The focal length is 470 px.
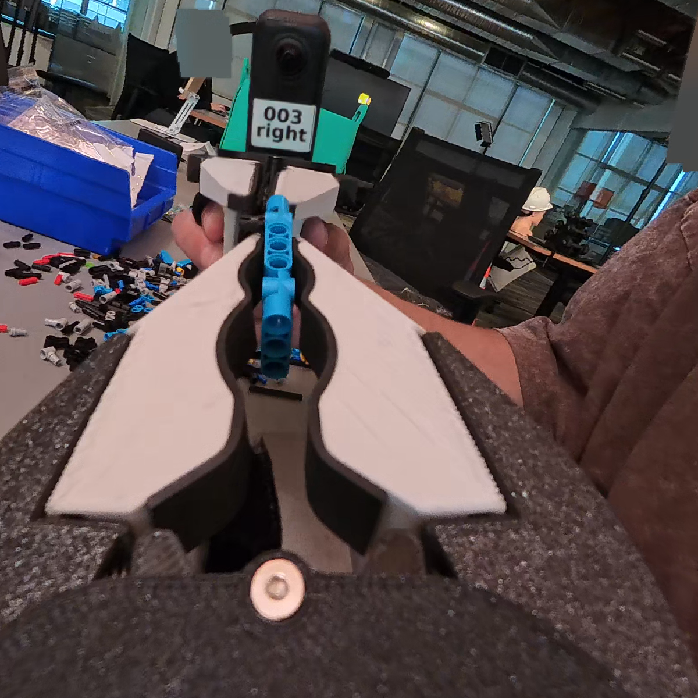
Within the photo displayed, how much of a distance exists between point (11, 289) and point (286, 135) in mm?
265

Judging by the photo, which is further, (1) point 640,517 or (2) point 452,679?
(1) point 640,517

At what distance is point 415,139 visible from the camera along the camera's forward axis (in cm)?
155.4

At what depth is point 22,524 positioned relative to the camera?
0.196 ft

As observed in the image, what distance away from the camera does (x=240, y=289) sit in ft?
0.34

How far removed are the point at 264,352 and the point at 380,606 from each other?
69 mm

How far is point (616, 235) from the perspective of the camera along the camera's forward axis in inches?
186.18

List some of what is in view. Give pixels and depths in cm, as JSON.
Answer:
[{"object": "blue beam", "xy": [277, 295], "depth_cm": 11.2}]

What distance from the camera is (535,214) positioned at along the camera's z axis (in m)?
3.65

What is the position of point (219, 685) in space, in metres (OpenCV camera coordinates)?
(-0.013, 0.031, 0.048)

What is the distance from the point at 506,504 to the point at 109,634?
5.1 cm

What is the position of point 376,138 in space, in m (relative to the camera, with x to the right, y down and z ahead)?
(0.187, -1.605, 3.415)

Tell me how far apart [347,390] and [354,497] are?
0.02 m

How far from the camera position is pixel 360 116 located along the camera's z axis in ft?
4.56

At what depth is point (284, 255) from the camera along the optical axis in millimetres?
121

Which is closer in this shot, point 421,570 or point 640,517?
point 421,570

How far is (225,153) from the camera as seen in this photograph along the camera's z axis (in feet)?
0.81
